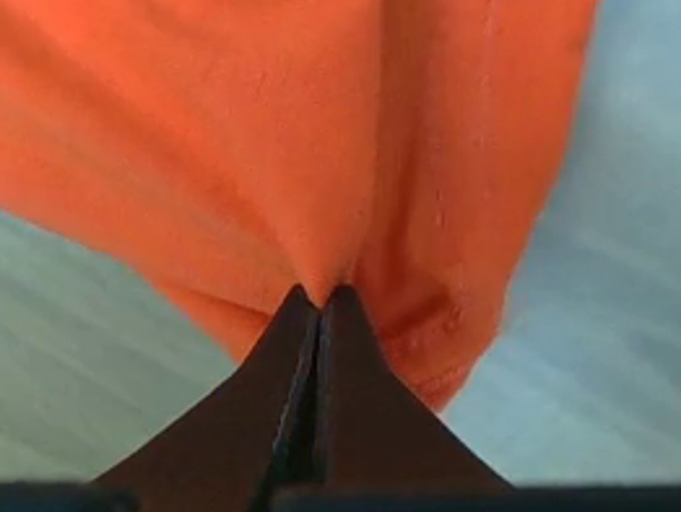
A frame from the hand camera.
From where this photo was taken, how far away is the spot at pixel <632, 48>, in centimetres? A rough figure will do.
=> Approx. 18cm
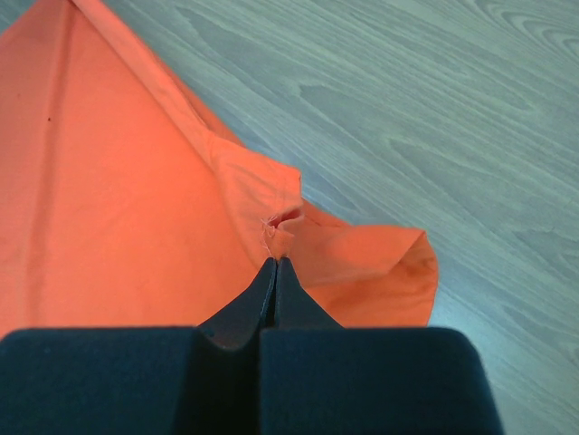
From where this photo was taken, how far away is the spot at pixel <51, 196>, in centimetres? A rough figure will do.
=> Approx. 37cm
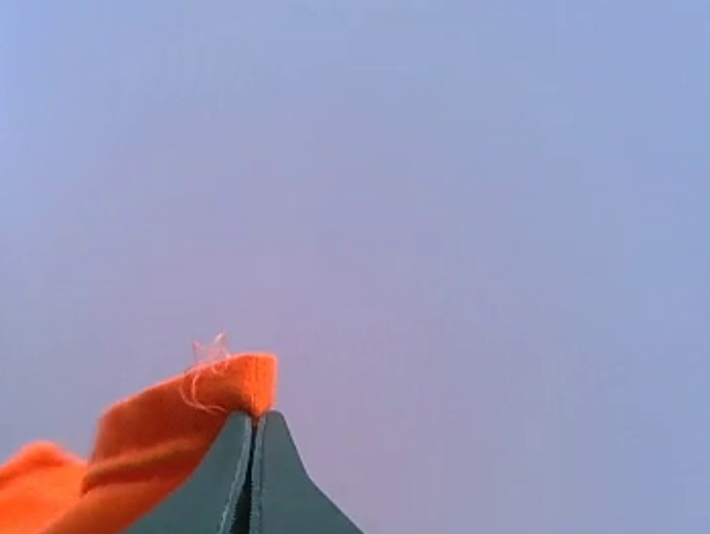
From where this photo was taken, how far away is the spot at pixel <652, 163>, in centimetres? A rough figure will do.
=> Approx. 59cm
